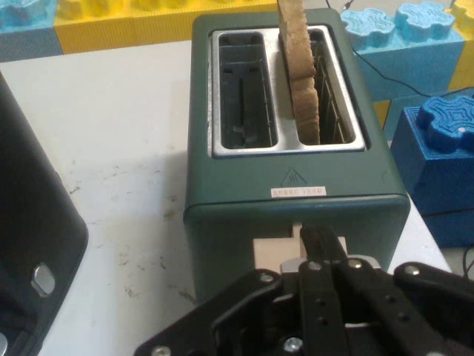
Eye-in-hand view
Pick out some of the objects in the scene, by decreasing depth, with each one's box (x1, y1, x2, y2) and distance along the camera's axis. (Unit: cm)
- light blue toy block: [384, 88, 474, 141], 118.5 cm
- yellow toy block: [373, 100, 391, 129], 117.8 cm
- light blue toy block: [341, 2, 465, 102], 106.2 cm
- light blue toy block: [423, 210, 474, 248], 97.6 cm
- yellow toy block: [54, 0, 138, 53], 87.8 cm
- light blue toy block: [0, 0, 63, 62], 86.1 cm
- light blue toy block: [391, 96, 474, 215], 82.7 cm
- bread slice: [278, 0, 320, 145], 26.7 cm
- green toaster: [184, 9, 410, 301], 25.3 cm

